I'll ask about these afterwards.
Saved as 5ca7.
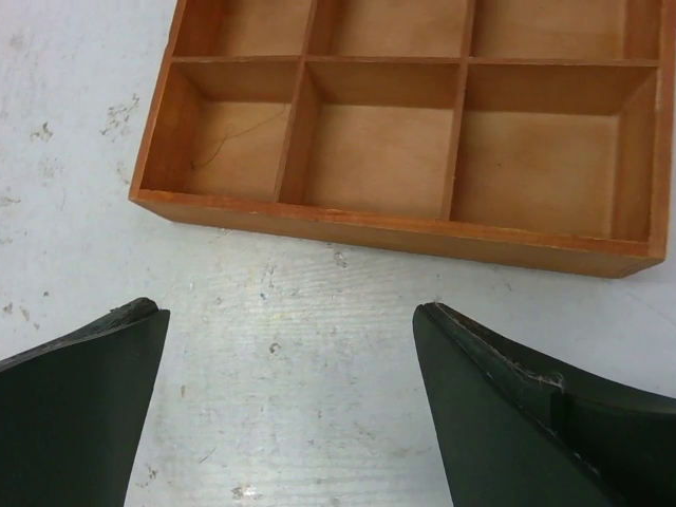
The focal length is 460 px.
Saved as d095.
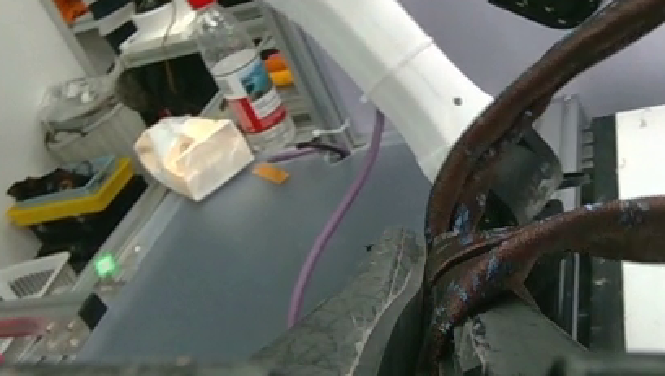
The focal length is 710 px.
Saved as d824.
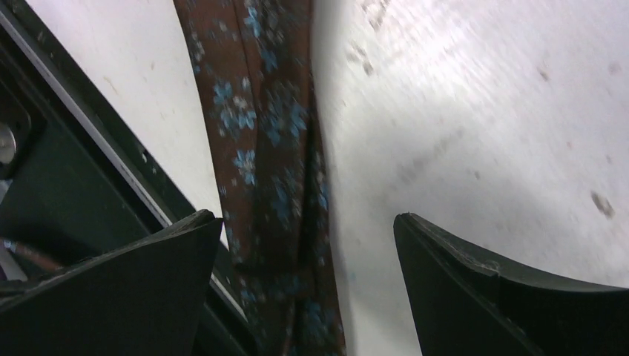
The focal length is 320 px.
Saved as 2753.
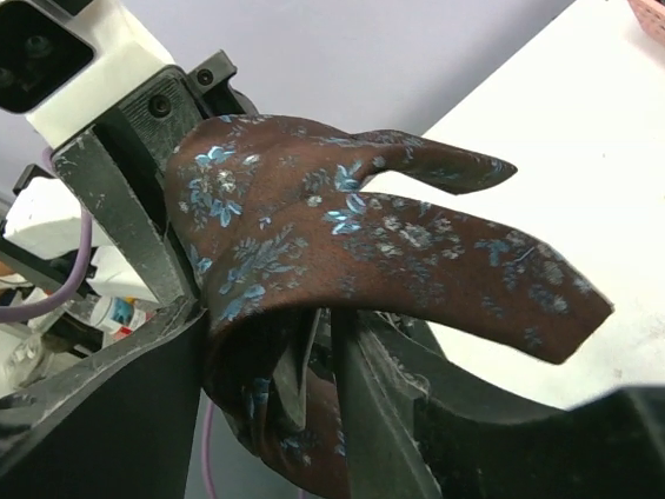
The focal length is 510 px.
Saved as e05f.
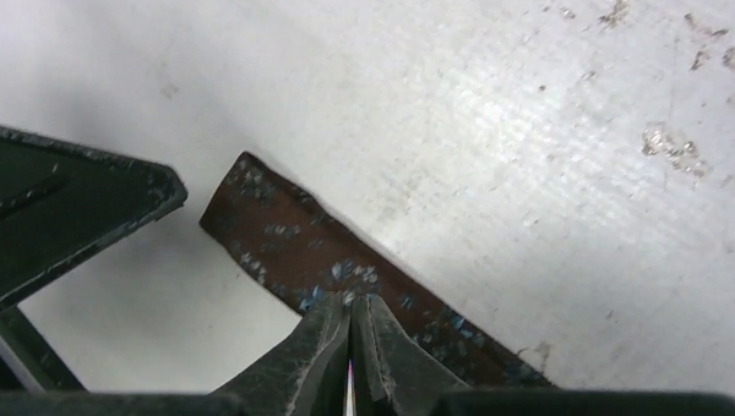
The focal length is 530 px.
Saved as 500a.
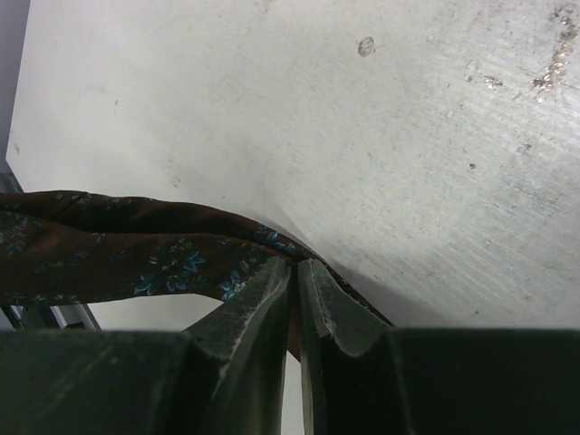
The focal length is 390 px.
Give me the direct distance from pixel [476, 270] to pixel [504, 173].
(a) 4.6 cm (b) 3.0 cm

b

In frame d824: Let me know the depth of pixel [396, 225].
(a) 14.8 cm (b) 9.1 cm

a

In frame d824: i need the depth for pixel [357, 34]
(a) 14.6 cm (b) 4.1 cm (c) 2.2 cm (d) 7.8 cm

a

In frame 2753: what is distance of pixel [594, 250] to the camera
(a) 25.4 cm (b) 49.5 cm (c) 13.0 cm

b

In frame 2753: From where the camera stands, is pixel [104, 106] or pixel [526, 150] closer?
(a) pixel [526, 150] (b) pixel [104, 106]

b

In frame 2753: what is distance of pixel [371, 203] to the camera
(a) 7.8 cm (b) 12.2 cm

b

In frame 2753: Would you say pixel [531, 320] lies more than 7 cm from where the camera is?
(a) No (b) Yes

b

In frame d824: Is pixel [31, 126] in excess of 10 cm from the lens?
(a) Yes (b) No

a

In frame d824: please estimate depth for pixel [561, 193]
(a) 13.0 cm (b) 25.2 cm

a

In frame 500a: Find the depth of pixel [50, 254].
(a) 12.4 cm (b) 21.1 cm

a

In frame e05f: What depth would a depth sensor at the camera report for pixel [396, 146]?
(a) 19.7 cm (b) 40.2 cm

a

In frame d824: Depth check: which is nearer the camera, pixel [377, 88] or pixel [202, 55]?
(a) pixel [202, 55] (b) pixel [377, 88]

b

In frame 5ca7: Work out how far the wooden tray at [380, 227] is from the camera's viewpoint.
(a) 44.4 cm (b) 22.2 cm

b

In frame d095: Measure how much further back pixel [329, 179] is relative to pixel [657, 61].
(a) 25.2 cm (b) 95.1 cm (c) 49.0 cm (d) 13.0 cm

d

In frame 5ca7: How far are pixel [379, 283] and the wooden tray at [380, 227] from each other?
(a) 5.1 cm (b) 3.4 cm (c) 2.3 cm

a

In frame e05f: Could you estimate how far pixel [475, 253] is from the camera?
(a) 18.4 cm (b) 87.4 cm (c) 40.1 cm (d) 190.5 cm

a

